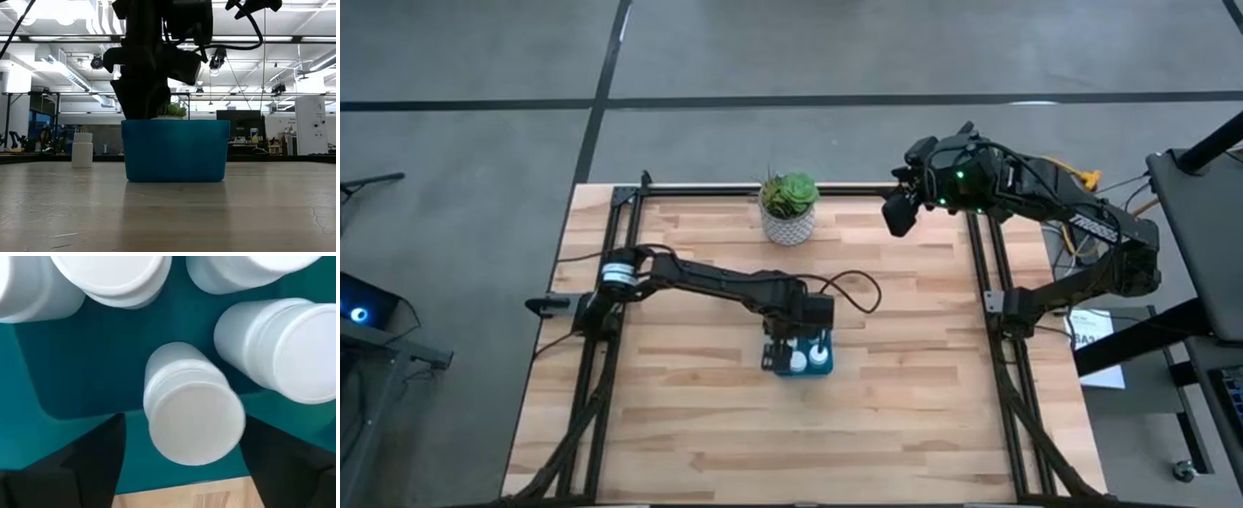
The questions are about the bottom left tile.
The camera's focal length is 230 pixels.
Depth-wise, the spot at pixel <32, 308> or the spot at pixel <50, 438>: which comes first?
the spot at pixel <32, 308>

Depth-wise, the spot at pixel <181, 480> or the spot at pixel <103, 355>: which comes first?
the spot at pixel <181, 480>

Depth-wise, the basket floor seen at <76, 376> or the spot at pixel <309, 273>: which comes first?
the spot at pixel <309, 273>

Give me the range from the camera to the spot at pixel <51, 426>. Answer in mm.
150 mm

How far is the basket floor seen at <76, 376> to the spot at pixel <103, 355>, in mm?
23 mm

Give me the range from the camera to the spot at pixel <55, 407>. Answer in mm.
154 mm

